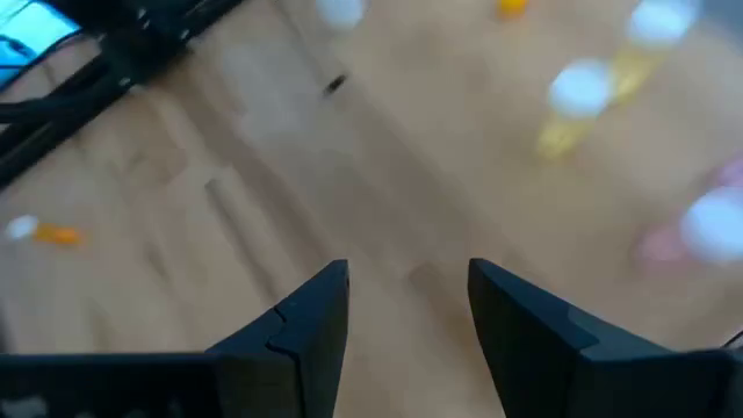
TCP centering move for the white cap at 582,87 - Right: 9.1 centimetres, up: 4.7 centimetres.
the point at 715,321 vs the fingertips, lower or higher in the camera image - Lower.
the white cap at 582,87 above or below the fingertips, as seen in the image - Above.
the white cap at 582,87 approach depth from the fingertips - 10.2 centimetres.
